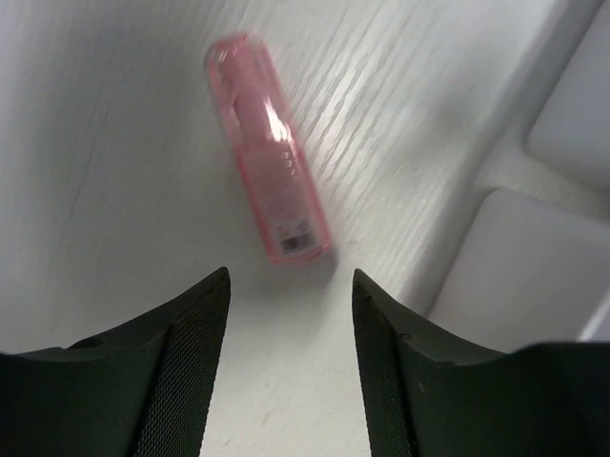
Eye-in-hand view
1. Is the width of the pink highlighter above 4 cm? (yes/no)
No
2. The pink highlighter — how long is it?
Approx. 9.2 cm
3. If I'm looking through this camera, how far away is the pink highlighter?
Approx. 14.0 cm
